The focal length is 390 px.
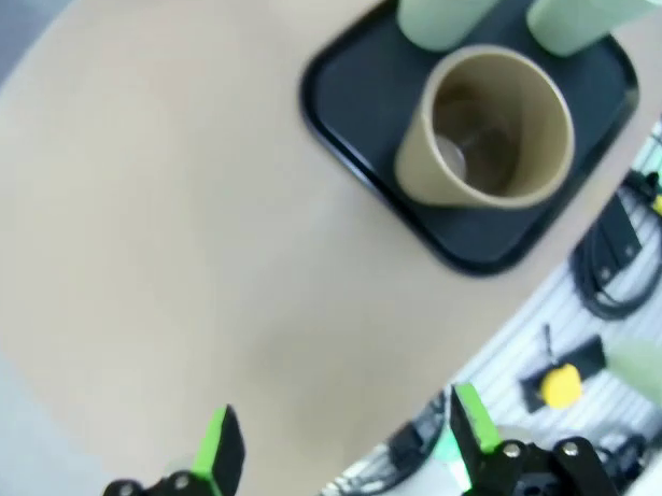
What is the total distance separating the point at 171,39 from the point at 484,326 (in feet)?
1.345

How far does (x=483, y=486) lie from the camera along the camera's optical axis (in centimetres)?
7.4

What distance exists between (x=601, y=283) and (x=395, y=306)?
1.171 feet

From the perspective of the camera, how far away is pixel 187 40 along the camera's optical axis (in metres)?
0.327

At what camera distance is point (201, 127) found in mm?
332

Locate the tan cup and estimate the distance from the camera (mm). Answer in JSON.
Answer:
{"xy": [488, 131], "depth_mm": 280}

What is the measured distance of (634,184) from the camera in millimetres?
458

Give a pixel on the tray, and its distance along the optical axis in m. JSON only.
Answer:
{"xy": [348, 110], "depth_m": 0.330}

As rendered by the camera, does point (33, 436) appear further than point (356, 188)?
Yes

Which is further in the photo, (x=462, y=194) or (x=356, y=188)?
(x=356, y=188)

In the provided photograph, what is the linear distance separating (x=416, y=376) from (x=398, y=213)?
5.89 inches

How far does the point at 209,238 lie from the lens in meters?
0.338

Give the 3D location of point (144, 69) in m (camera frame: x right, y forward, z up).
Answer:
(-0.182, 0.329, 0.177)

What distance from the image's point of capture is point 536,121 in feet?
0.683

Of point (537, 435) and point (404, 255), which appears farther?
point (537, 435)

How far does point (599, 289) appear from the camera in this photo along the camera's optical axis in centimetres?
47.4

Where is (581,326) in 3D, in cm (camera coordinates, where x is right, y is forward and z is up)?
(37.4, 49.3, -11.5)

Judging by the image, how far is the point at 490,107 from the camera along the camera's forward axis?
0.249 m

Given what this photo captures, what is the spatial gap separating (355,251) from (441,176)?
159 mm
